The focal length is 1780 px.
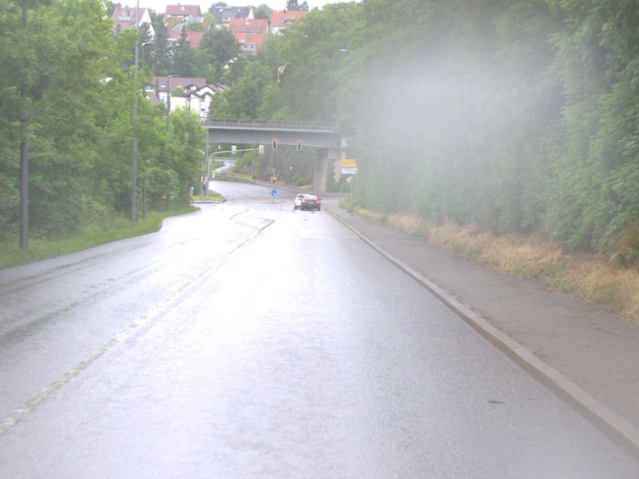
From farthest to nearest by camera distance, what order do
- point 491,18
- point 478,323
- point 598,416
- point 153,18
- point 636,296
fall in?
point 153,18, point 491,18, point 636,296, point 478,323, point 598,416

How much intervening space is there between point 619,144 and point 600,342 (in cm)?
1183

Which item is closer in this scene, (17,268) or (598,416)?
(598,416)

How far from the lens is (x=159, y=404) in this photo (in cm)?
1282

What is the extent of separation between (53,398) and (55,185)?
3653 centimetres

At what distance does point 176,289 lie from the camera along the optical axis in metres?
27.1

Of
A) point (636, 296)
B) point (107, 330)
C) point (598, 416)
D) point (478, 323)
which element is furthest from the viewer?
point (636, 296)

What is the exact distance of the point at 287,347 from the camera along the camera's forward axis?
58.5 feet

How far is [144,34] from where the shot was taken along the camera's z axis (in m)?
67.1

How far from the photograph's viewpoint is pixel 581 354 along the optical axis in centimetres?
1606

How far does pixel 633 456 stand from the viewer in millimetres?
10427

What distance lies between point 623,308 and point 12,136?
20.7 m

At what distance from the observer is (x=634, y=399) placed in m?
12.5

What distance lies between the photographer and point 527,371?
49.4ft

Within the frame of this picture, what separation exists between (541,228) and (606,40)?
12793 millimetres

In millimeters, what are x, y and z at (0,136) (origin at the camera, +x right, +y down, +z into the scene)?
(-7360, -2372, 41073)

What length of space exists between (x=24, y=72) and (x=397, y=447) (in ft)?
91.9

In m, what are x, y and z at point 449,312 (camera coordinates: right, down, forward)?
(1.63, 0.91, 22.22)

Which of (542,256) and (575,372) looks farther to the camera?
(542,256)

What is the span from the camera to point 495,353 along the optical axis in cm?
1672

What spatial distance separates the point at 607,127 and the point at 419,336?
13.9m

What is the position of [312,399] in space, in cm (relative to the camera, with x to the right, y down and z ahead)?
(-5, 120, 1343)

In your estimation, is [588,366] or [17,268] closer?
[588,366]
